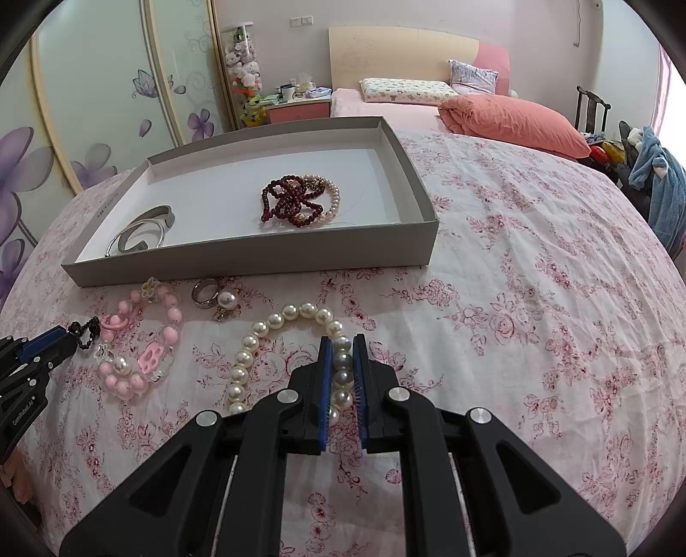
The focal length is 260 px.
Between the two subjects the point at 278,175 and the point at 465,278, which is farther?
the point at 278,175

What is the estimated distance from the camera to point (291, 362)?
125 mm

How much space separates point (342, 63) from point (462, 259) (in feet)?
6.827

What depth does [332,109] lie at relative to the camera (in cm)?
142.2

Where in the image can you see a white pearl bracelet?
[274, 342]

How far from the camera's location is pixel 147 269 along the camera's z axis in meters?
0.149

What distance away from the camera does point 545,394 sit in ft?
0.326

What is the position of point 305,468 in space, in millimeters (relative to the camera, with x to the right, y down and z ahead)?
(-16, 82, 92)

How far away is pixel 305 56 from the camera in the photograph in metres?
1.488

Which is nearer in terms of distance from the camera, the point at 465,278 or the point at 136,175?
the point at 465,278

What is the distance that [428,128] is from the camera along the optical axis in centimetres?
110.6

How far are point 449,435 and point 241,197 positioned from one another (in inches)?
9.21

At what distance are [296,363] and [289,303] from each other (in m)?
0.037

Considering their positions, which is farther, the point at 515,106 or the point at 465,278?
the point at 515,106

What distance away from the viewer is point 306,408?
0.076m

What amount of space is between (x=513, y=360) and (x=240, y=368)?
0.474ft

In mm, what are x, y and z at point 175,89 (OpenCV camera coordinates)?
(-992, -1117, 1026)

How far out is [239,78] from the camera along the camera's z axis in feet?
4.745
